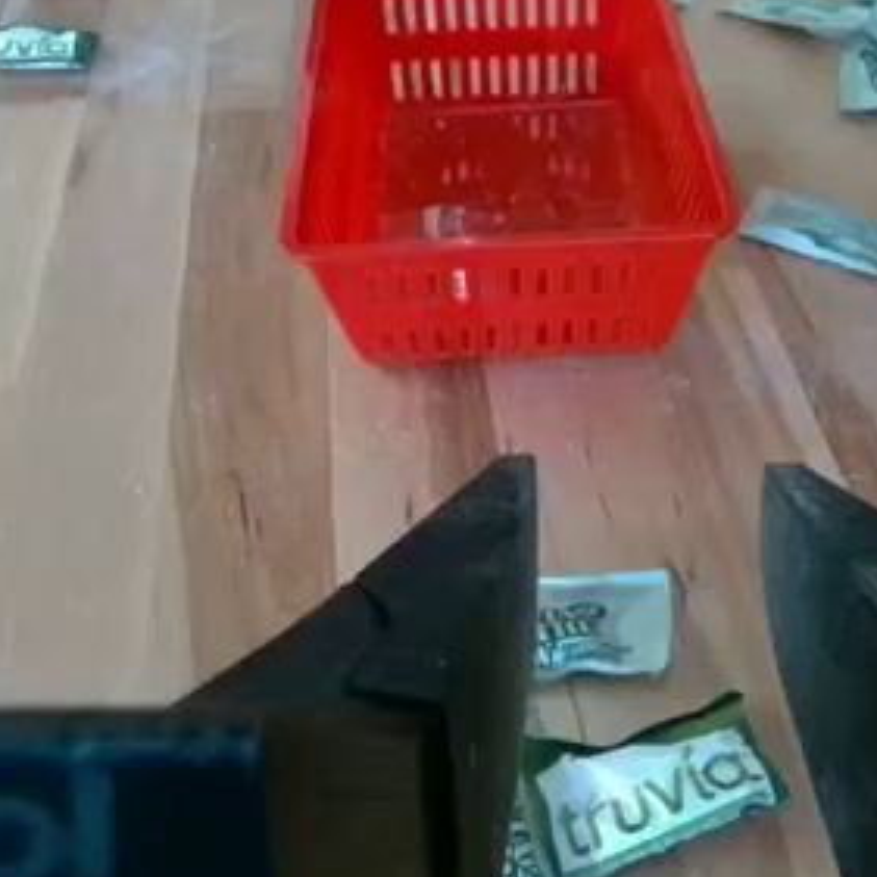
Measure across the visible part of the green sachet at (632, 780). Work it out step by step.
True span: about 4.9 cm
Edge pixels: (530, 825), (747, 731)
Apparent span = sqrt((747 - 530)^2 + (825 - 731)^2) = 236 px
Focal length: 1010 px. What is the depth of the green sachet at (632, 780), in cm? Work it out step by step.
Distance = focal length * true span / apparent span = 1010 * 4.9 / 236 = 21.0 cm
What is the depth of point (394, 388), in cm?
28.7
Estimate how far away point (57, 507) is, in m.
0.260
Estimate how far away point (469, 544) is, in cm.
8.3
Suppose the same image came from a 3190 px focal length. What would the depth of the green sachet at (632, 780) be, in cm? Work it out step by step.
Distance = focal length * true span / apparent span = 3190 * 4.9 / 236 = 66.2 cm
